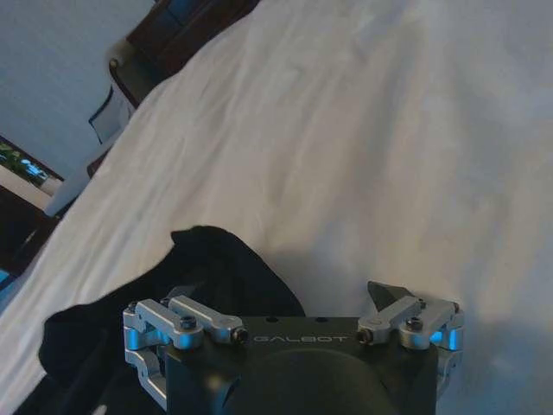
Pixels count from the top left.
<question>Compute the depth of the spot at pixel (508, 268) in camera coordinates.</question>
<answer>The picture puts the spot at pixel (508, 268) at a depth of 15.8 cm.</answer>
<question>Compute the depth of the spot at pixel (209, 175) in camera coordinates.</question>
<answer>The picture puts the spot at pixel (209, 175) at a depth of 43.4 cm.</answer>
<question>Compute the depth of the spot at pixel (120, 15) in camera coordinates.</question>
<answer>The picture puts the spot at pixel (120, 15) at a depth of 283.4 cm.</answer>
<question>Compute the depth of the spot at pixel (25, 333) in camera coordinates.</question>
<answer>The picture puts the spot at pixel (25, 333) at a depth of 51.2 cm.</answer>
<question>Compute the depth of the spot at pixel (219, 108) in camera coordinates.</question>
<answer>The picture puts the spot at pixel (219, 108) at a depth of 59.0 cm.</answer>
